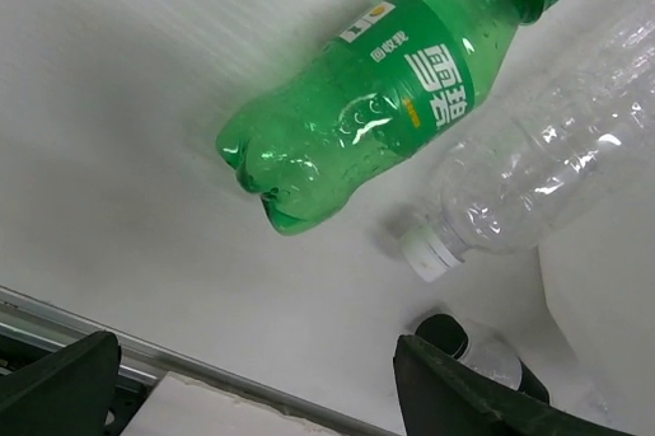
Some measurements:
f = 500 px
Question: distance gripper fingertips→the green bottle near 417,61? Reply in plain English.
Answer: Straight-line range from the fingertips to the green bottle near 417,61: 12.5 centimeters.

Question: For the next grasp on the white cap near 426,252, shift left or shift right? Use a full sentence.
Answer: The side of the gripper that the white cap near 426,252 is on is the right.

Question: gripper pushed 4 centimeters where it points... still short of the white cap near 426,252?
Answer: Yes

